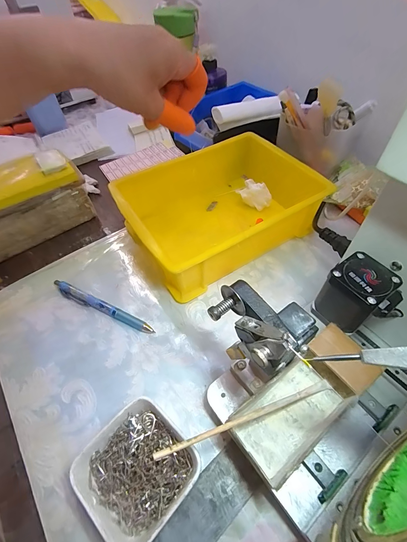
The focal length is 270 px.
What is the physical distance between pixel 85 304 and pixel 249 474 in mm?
244

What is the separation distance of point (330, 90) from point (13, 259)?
1.478 feet

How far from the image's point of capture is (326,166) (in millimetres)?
404

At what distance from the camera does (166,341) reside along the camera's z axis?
299mm

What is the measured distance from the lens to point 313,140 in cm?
39.0

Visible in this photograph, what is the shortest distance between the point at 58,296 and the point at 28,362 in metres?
0.081

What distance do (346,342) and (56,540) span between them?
0.897 ft

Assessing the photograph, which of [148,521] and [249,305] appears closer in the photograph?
[249,305]

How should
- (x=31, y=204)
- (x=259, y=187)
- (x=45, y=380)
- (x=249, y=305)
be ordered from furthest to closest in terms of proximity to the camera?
(x=259, y=187) > (x=31, y=204) > (x=45, y=380) > (x=249, y=305)

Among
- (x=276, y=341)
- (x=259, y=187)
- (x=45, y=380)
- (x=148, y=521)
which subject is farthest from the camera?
(x=259, y=187)

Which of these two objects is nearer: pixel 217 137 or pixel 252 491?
pixel 252 491

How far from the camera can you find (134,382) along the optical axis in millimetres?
275

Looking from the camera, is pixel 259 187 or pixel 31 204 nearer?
pixel 31 204

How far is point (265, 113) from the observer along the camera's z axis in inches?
17.06

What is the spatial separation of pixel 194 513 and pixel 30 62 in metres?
0.346

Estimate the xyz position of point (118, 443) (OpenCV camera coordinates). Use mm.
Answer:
(-71, 143, 227)

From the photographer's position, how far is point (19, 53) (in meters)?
0.175

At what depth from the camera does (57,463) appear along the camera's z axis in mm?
237

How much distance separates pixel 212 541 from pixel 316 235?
1.140ft

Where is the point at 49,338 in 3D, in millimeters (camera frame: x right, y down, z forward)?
(-171, 75, 303)

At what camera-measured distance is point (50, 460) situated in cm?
23.9

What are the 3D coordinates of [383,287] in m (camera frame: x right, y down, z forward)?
(0.137, 0.012, 0.207)

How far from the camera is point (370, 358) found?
0.411 ft
